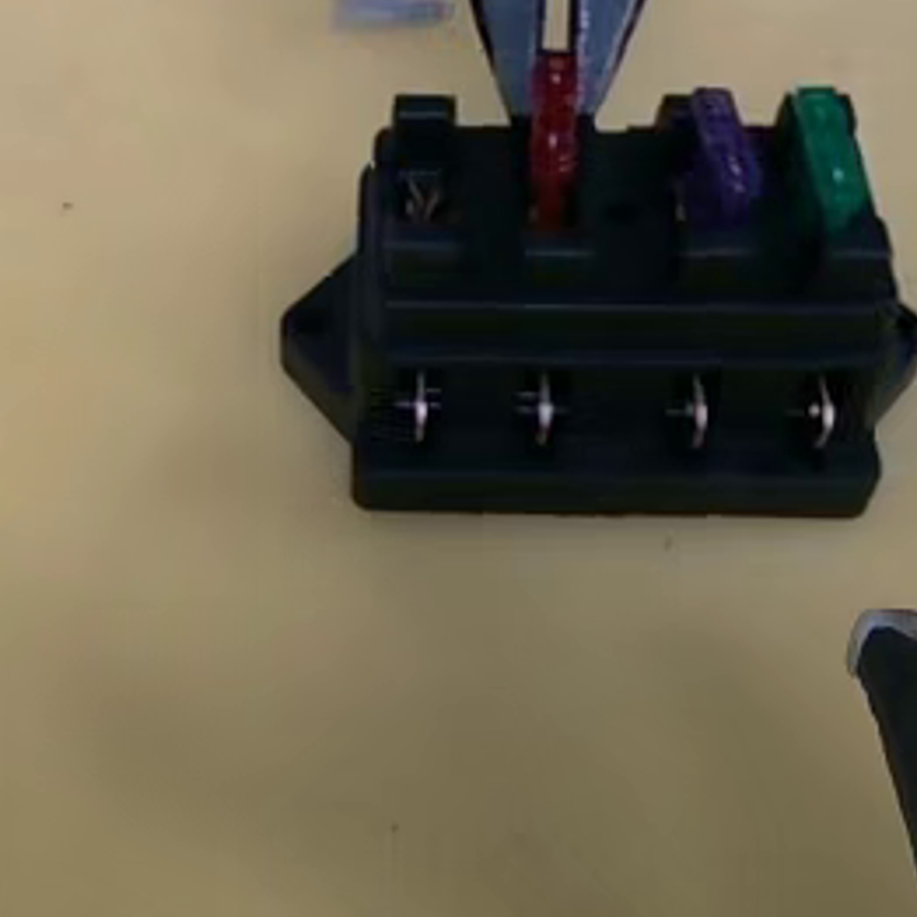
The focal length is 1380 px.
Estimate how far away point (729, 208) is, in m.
0.149
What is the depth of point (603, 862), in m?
0.130
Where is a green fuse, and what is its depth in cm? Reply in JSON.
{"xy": [838, 187], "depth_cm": 14.6}
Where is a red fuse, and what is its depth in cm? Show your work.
Position in the image: (558, 71)
Edge pixels: (554, 54), (554, 225)
Size in the image = 225 - 54 = 171 px
True size: about 2.0 cm
Depth = focal length * true size / size in the image = 1380 * 2.0 / 171 = 16.1 cm
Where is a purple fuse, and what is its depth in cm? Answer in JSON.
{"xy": [722, 187], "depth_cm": 14.9}
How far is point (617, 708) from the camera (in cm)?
14.5
